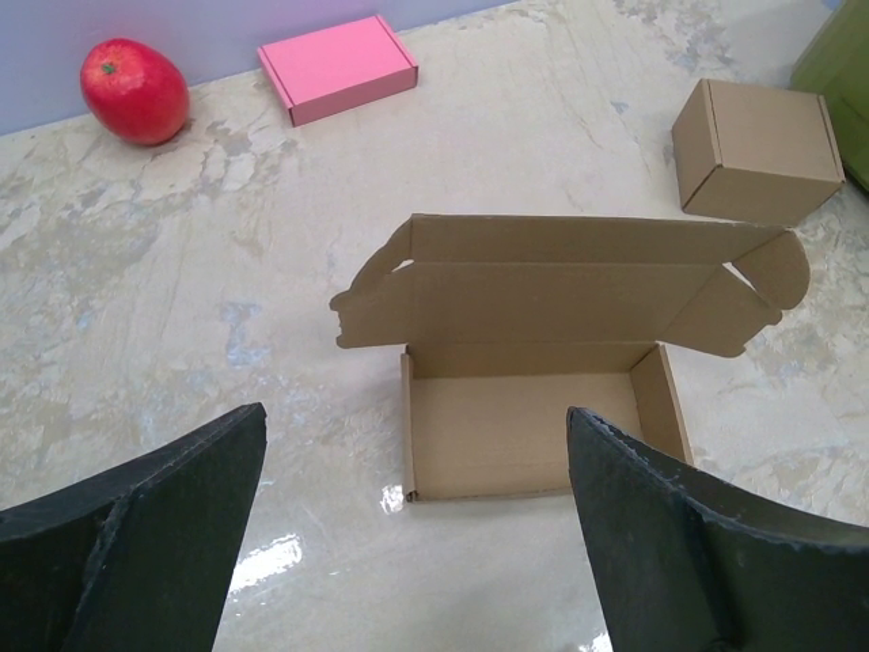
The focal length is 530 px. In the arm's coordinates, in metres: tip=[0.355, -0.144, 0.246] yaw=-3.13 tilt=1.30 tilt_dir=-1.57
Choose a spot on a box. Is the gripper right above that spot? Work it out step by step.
Box: at (755, 150)
Spot straight below the gripper: (407, 517)
Error right in the image ≈ 0.282 m
Error up in the image ≈ 0.283 m
Image right, in the arm's axes = (cos(yaw), sin(yaw)) = (cos(-3.13), sin(-3.13)) = (-1.000, -0.012)
Image up, in the arm's axes = (-sin(yaw), cos(yaw)) = (0.012, -1.000)
Move = error right × image right + error up × image up = 0.282 × (-1.000, -0.012) + 0.283 × (0.012, -1.000) = (-0.279, -0.286) m
Target = tip + move = (0.355, -0.144) + (-0.279, -0.286) = (0.076, -0.430) m
Length of the move = √((-0.279)² + (-0.286)²) = 0.400 m
Lined up (within 0.02 m)? 0.400 ≥ 0.02, so no
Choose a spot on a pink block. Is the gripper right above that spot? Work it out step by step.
Pink block: at (330, 71)
Spot straight below the gripper: (407, 517)
Error right in the image ≈ -0.082 m
Error up in the image ≈ 0.384 m
Image right, in the arm's axes = (cos(yaw), sin(yaw)) = (cos(-3.13), sin(-3.13)) = (-1.000, -0.012)
Image up, in the arm's axes = (-sin(yaw), cos(yaw)) = (0.012, -1.000)
Move = error right × image right + error up × image up = -0.082 × (-1.000, -0.012) + 0.384 × (0.012, -1.000) = (0.087, -0.383) m
Target = tip + move = (0.355, -0.144) + (0.087, -0.383) = (0.442, -0.527) m
Length of the move = √(0.087² + (-0.383)²) = 0.393 m
Lined up (within 0.02 m)? 0.393 ≥ 0.02, so no
